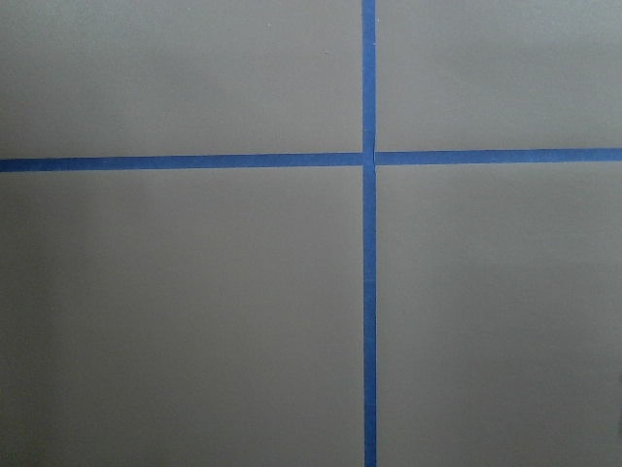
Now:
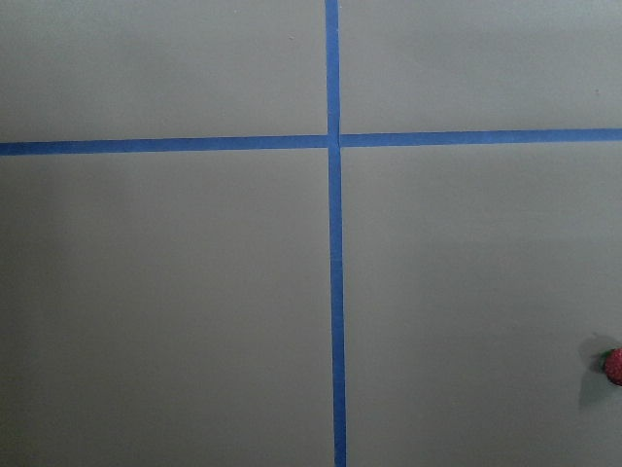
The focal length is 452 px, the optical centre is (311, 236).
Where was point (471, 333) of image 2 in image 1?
[508, 357]
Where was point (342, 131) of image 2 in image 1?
[377, 149]
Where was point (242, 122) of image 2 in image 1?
[275, 138]
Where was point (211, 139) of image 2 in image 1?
[243, 156]
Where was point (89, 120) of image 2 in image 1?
[120, 136]
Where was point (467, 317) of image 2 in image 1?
[505, 341]
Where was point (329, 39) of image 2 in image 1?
[366, 53]
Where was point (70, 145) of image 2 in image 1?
[101, 161]
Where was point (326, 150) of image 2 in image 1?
[360, 168]
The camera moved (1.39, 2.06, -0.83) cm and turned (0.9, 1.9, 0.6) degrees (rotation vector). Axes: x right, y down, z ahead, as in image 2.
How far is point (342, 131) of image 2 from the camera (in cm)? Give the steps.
In image 1: (377, 149)
Lens distortion: small
Corrected for the turn = (377, 149) rotated by (-0.9, -1.9, -0.6) degrees = (361, 156)
Parallax in y = 156 - 131 = 25 px
Pixels from centre = 156 - 236 = -80 px
Depth = (focal length · move down - pixels from centre · move ahead) / parallax = (452 · 2.06 - (-80) · (-0.83)) / 25 = (931.12 - 66.4) / 25 = 864.72 / 25 = 34.6 cm
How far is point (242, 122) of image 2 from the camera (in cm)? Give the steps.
In image 1: (275, 138)
Lens distortion: small
Corrected for the turn = (275, 138) rotated by (-0.9, -1.9, -0.6) degrees = (259, 146)
Parallax in y = 146 - 122 = 24 px
Pixels from centre = 146 - 236 = -90 px
Depth = (focal length · move down - pixels from centre · move ahead) / parallax = (452 · 2.06 - (-90) · (-0.83)) / 24 = (931.12 - 74.7) / 24 = 856.42 / 24 = 35.7 cm
